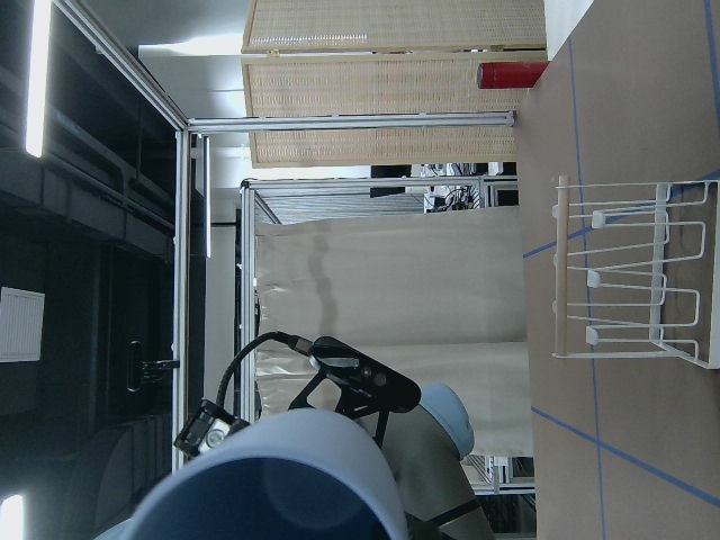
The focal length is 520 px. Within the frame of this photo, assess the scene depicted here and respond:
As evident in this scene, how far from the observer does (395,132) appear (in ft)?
6.166

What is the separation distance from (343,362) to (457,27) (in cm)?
181.4

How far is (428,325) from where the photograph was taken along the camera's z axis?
195.5 centimetres

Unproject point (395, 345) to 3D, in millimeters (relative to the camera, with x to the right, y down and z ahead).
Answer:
(131, 291, 1942)

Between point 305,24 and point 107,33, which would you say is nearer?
point 107,33

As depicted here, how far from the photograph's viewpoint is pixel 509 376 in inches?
73.30

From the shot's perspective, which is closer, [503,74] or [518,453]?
[503,74]

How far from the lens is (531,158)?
1.313 metres

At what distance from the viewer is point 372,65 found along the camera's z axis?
1.844m

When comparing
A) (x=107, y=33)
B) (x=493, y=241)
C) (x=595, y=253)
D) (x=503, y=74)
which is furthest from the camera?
(x=493, y=241)

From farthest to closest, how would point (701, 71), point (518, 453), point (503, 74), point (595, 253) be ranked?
point (518, 453)
point (503, 74)
point (595, 253)
point (701, 71)

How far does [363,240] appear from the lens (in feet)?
6.601

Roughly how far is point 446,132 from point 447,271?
51.6 centimetres

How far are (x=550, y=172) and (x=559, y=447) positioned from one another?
24.44 inches

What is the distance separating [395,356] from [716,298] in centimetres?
135.5

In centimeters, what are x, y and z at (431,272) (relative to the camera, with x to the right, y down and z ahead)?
(27.1, 1.8, 197.9)

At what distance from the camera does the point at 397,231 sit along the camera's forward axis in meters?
2.008

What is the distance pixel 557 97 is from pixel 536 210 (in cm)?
28.0

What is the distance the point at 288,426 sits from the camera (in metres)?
0.152

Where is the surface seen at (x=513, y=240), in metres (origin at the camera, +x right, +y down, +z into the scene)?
(0.584, -0.107, 1.980)

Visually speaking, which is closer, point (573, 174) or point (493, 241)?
point (573, 174)

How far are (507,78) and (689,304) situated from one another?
806mm

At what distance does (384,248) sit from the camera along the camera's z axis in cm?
200.3
